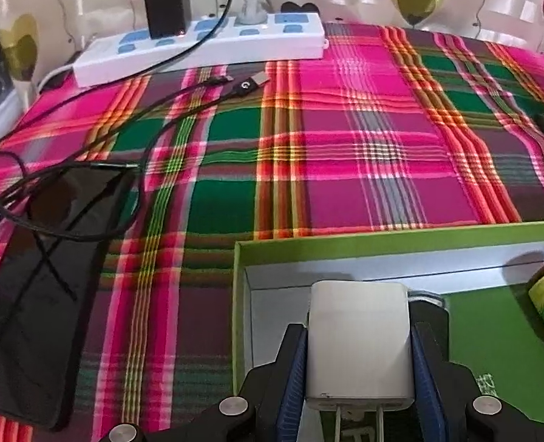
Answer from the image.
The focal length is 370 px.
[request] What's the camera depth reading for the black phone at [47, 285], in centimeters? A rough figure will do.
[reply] 17 cm
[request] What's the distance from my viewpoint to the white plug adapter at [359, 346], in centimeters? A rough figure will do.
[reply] 11 cm
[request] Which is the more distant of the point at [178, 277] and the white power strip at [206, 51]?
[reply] The white power strip at [206, 51]
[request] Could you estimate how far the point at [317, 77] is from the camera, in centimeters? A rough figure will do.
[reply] 30 cm
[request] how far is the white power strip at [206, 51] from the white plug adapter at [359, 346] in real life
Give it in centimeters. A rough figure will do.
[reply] 30 cm
